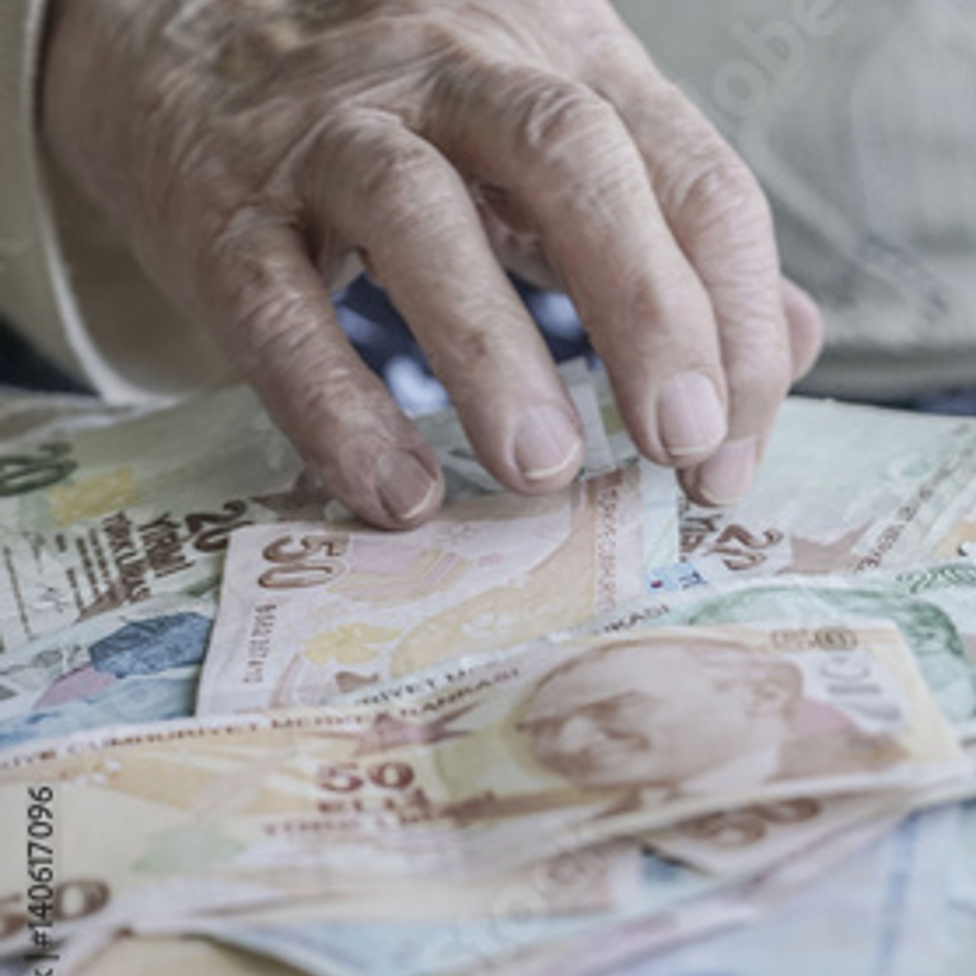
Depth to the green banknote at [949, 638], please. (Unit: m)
roughly 0.502 m
